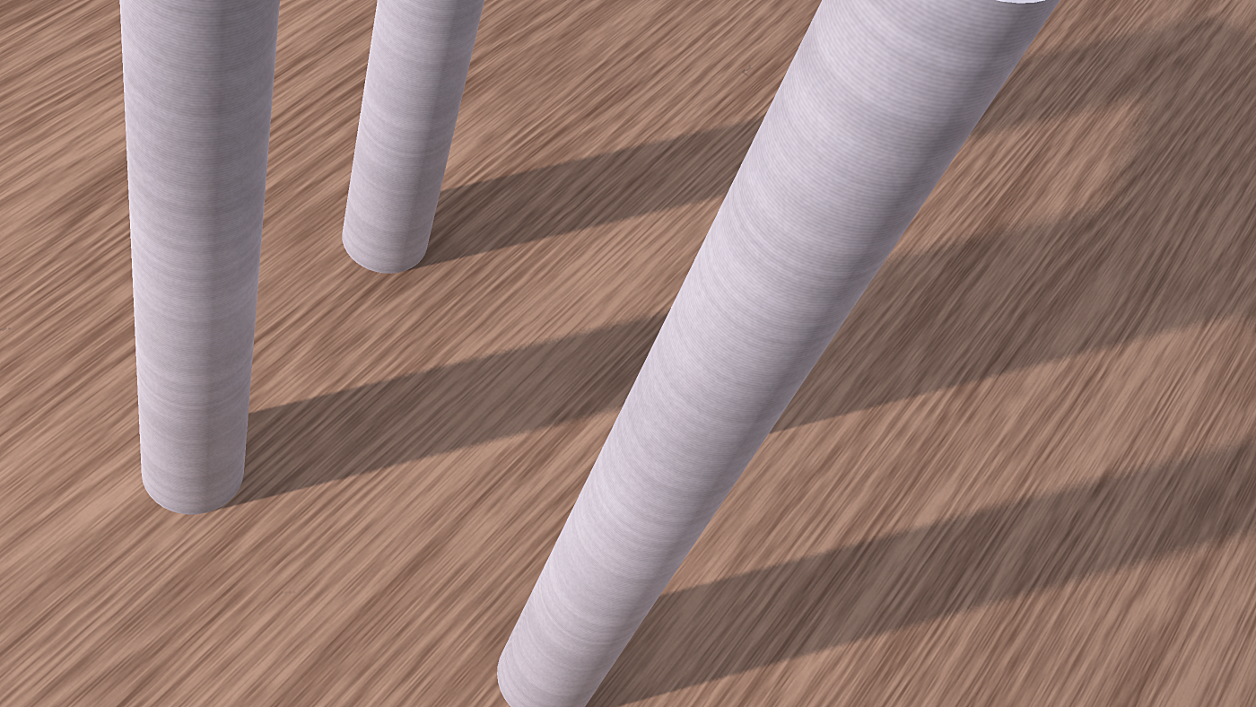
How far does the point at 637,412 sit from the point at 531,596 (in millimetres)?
94

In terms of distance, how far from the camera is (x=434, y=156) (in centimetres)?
38.4

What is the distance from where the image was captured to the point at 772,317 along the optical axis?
212 millimetres

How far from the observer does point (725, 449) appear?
244mm

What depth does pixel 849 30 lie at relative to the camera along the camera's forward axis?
0.173 metres

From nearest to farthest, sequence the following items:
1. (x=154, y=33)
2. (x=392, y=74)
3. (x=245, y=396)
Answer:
(x=154, y=33) < (x=245, y=396) < (x=392, y=74)

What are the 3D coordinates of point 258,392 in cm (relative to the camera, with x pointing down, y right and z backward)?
(1.1, -10.2, -38.9)

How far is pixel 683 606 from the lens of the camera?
1.267ft

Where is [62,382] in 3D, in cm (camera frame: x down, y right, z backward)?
(0.8, -15.1, -37.5)

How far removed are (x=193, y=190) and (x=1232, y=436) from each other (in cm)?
36.1

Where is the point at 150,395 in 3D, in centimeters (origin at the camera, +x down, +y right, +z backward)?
(1.0, -10.9, -32.2)

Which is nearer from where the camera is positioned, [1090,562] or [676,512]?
[676,512]

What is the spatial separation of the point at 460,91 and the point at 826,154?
20.1 cm

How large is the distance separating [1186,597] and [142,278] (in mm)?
320

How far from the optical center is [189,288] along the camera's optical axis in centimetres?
28.4

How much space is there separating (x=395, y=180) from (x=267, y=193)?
0.060 meters

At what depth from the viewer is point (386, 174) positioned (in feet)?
1.266

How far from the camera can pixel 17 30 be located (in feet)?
1.432

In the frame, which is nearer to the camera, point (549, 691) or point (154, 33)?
point (154, 33)

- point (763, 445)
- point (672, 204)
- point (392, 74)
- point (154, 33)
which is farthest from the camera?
point (672, 204)

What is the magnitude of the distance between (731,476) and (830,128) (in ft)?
0.296

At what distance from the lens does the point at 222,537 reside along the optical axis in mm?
363
